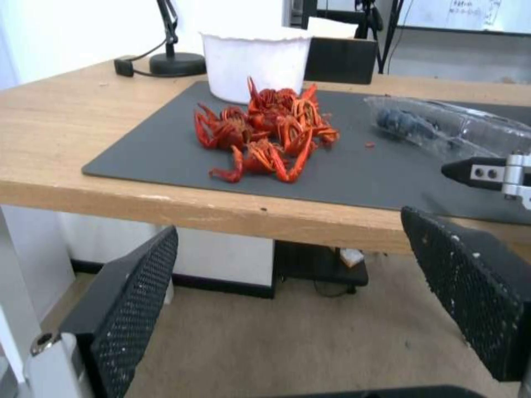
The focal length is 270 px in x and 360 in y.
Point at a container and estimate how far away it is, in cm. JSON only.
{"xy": [271, 56], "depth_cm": 45.2}
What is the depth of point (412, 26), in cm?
221.5
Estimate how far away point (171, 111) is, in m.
0.459
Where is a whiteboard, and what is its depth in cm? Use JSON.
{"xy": [476, 15], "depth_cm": 212.9}
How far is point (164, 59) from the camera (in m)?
0.679
